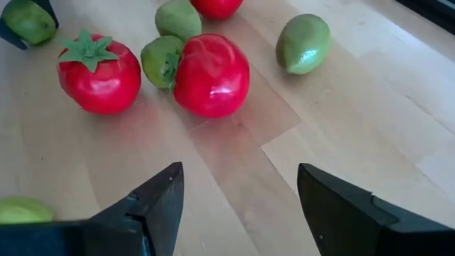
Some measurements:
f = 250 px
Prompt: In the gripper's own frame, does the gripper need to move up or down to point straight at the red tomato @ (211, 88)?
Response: up

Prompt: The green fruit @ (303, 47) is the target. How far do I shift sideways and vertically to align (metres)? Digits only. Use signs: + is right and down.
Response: (0.063, -0.053)

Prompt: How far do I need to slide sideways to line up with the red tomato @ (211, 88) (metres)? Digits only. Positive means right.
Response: -0.018

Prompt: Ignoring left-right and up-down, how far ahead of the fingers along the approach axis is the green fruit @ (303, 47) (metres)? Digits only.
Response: 0.137

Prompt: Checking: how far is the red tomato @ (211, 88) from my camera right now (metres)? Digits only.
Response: 0.186

